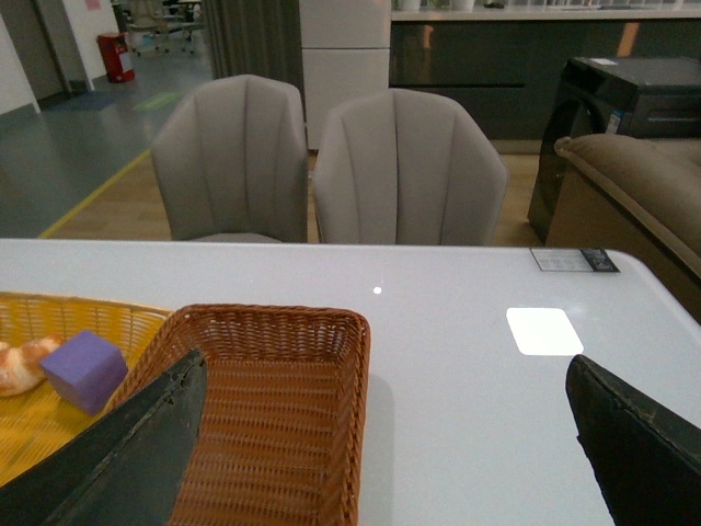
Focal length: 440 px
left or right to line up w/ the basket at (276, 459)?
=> Left.
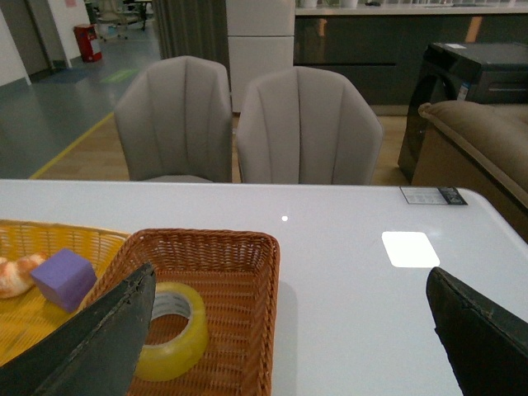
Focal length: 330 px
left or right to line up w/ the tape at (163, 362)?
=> Left.
